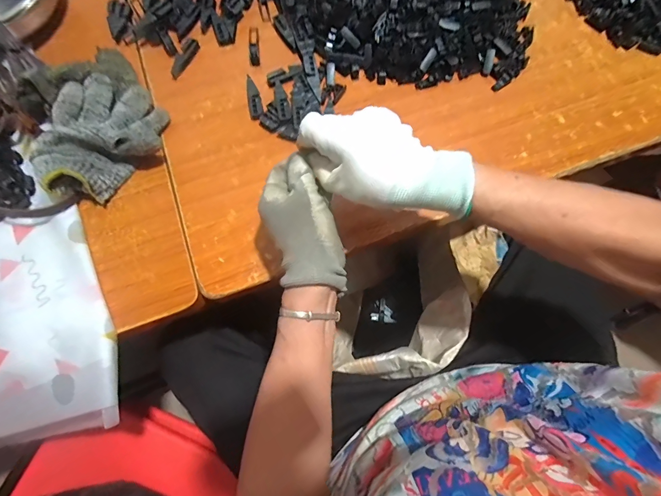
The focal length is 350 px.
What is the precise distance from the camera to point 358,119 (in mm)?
303

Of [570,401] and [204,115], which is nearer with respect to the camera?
[570,401]

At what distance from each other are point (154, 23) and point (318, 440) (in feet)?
1.803

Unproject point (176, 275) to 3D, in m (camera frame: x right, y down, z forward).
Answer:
(-0.173, 0.031, 0.389)

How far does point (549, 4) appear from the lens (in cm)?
51.3

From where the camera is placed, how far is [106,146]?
39.4 cm

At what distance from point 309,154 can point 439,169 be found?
0.120m

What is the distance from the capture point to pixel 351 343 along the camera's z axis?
0.771 metres

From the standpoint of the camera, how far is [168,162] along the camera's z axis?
43.0cm

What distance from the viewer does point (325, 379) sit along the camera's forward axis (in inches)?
12.16

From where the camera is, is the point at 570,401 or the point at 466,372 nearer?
the point at 570,401

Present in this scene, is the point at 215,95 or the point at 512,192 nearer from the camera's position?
the point at 512,192

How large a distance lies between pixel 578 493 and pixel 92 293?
437 mm

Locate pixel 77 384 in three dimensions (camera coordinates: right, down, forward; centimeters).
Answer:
(-25.9, 13.9, 35.6)

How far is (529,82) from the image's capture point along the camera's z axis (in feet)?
1.517

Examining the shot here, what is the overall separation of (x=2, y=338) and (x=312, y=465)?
33.7cm

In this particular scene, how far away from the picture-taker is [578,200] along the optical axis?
0.271m

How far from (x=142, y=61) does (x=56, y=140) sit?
0.561 ft

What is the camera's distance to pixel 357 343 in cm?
80.8

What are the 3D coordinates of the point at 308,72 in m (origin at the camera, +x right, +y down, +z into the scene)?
(-0.028, -0.228, 0.452)

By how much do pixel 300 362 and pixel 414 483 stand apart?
0.394ft

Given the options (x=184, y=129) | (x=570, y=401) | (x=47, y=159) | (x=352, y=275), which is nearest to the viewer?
(x=570, y=401)

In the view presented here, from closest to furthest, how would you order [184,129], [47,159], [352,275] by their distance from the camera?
1. [47,159]
2. [184,129]
3. [352,275]
